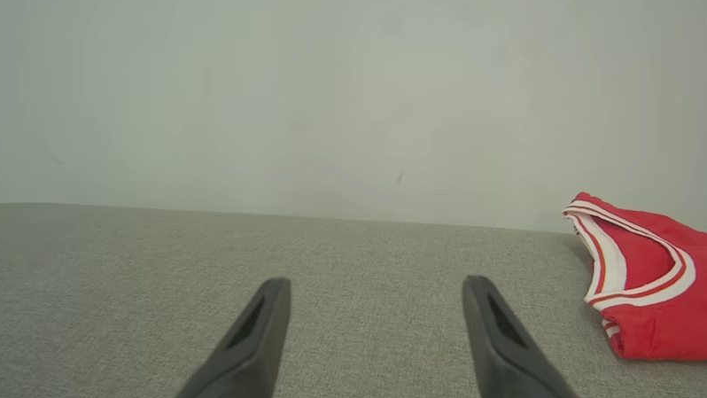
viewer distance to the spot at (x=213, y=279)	32.7 centimetres
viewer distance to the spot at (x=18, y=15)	63.4 centimetres
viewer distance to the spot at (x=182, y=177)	65.1 centimetres
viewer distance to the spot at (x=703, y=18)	42.8 centimetres
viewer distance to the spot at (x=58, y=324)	28.7 centimetres
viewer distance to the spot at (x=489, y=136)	52.6 centimetres
